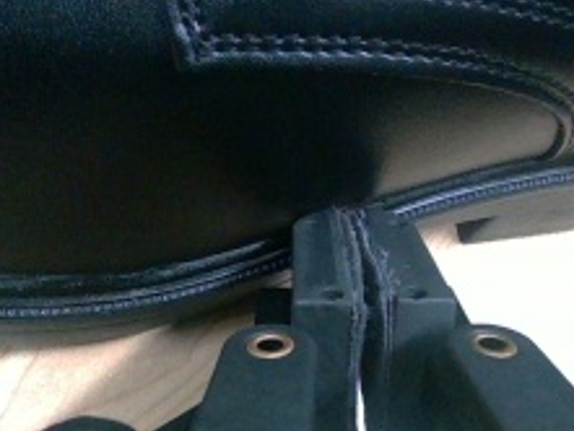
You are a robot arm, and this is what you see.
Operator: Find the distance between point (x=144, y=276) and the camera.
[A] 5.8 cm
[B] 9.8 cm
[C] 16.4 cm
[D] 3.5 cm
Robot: [B] 9.8 cm
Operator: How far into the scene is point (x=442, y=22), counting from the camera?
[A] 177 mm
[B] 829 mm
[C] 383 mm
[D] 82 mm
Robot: [D] 82 mm
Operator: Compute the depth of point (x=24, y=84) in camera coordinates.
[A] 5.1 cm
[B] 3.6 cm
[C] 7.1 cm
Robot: [C] 7.1 cm
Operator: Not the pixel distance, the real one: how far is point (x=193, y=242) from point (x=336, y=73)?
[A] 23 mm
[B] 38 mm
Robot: [B] 38 mm
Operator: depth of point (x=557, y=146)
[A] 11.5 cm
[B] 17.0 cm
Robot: [A] 11.5 cm
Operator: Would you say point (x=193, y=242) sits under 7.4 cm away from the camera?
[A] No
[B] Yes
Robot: [A] No
